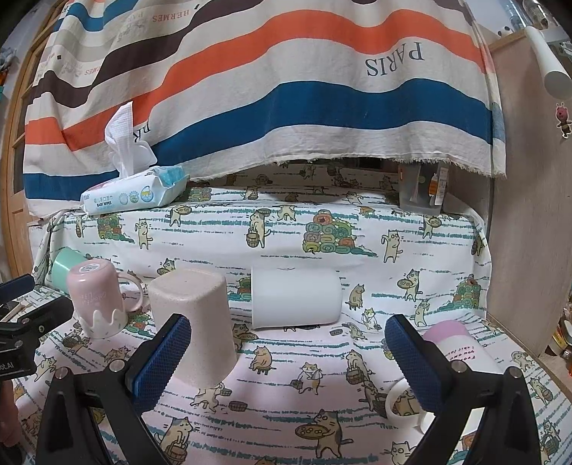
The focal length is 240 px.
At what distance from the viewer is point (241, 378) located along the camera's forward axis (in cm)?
20.0

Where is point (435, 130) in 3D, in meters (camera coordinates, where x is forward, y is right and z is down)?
(0.236, 0.191, -0.135)

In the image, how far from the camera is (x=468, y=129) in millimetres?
234

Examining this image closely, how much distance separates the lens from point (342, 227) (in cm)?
32.3

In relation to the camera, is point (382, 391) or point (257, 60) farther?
point (257, 60)

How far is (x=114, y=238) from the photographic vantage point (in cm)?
34.8

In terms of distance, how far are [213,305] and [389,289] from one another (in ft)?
0.924

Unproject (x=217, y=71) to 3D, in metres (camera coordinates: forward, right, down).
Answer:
(0.317, -0.116, -0.276)

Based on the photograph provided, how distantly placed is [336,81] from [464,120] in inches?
7.52

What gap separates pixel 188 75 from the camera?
12.84 inches

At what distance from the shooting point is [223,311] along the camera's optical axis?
19.6 cm

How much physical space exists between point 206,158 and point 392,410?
0.448 meters

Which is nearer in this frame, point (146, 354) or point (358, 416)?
point (146, 354)

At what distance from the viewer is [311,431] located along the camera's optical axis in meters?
0.137

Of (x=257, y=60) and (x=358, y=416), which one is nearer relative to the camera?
(x=358, y=416)

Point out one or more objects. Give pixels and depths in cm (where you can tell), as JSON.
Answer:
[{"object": "white cup", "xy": [296, 297], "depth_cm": 26.5}, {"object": "cat-print cloth", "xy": [289, 410], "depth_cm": 16.1}, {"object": "beige cup", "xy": [195, 326]}, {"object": "wooden panel", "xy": [532, 219]}]

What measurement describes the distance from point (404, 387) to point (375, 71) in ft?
1.430

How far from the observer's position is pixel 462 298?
1.104 ft
